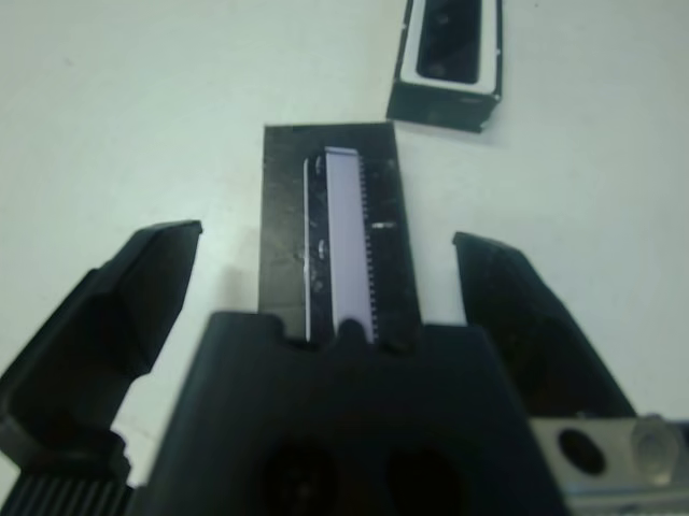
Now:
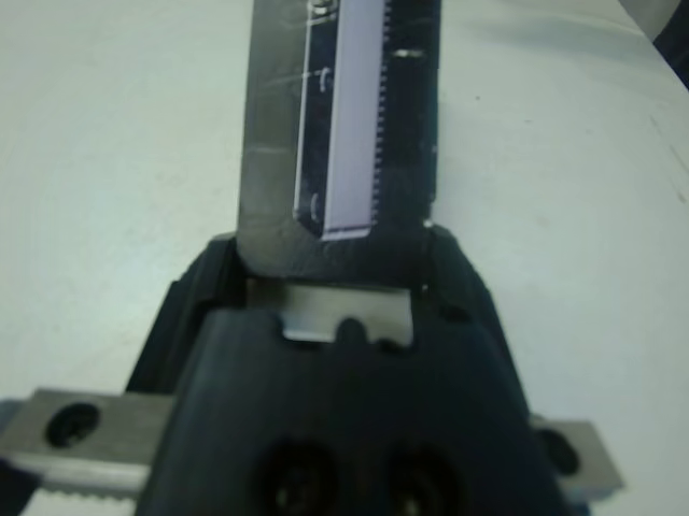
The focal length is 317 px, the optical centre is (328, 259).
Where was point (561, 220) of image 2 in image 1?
[601, 122]
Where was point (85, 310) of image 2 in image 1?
[242, 194]
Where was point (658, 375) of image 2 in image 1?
[661, 239]
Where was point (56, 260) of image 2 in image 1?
[211, 162]
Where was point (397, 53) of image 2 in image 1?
moved
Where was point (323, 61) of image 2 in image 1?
moved
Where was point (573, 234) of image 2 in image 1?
[610, 133]
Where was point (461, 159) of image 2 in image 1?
[518, 69]
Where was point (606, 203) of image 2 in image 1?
[643, 107]
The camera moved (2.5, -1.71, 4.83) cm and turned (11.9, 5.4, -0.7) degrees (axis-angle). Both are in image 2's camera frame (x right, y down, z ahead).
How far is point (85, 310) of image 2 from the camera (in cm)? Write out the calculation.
Same point in image 1: (242, 194)
Lens distortion: small
With the camera's turn undone = (242, 194) rotated by (-11.9, -5.4, 0.7) degrees = (212, 259)
Disparity in x = 212 - 85 = 127 px
Pixels from centre = 212 - 328 = -116 px
Depth = (focal length · move right - pixels from centre · move ahead) / disparity = (317 · 2.5 - (-116) · 4.83) / 127 = (792.5 - (-560.28)) / 127 = 1352.78 / 127 = 10.7 cm
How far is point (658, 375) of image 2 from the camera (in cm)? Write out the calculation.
Same point in image 1: (661, 239)
Lens distortion: too large to triangulate
Depth ≈ 10.6 cm
